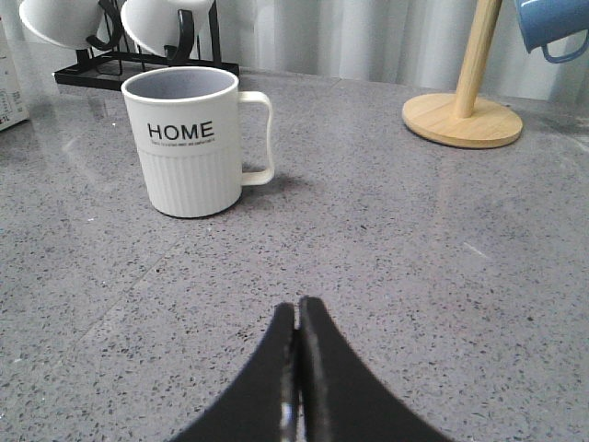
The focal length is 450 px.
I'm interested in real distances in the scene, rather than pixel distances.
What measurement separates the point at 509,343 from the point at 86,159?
1.265 feet

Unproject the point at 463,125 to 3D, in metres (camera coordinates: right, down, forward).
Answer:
(0.183, -0.090, 0.486)

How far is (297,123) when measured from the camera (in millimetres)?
519

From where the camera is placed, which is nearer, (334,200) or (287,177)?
(334,200)

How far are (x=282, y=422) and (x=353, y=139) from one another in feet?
1.434

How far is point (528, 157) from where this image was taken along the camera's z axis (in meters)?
0.451

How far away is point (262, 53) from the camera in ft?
2.389

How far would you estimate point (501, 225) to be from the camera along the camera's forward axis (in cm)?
35.4

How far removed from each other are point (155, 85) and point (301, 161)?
0.501 ft

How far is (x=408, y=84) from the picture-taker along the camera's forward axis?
706 millimetres

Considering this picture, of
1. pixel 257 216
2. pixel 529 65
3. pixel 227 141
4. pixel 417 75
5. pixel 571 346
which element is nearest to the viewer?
pixel 571 346

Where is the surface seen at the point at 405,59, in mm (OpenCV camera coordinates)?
(173, -230, 694)

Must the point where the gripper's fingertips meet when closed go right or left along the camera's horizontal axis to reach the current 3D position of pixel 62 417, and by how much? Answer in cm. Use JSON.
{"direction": "left", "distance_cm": 11.2}

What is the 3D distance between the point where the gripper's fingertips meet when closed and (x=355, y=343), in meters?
0.150

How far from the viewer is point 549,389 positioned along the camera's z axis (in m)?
0.232

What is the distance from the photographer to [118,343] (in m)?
0.253

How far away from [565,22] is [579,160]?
0.428ft

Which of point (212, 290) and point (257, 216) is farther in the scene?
point (257, 216)

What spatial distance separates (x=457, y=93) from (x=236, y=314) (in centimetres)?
36.3

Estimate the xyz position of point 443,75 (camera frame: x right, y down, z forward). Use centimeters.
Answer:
(21.8, -19.5, 65.7)

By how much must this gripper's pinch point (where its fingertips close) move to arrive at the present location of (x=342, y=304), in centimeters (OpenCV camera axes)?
(2.9, 2.6, 16.4)

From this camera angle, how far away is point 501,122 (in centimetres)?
49.7

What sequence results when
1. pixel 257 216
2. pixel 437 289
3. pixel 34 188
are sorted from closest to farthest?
pixel 437 289 < pixel 257 216 < pixel 34 188

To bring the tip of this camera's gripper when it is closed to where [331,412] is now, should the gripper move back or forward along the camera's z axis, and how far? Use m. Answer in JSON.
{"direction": "back", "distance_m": 0.049}

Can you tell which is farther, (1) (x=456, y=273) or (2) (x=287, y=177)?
(2) (x=287, y=177)

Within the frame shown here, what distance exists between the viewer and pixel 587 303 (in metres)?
0.284

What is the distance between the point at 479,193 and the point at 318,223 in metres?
0.148
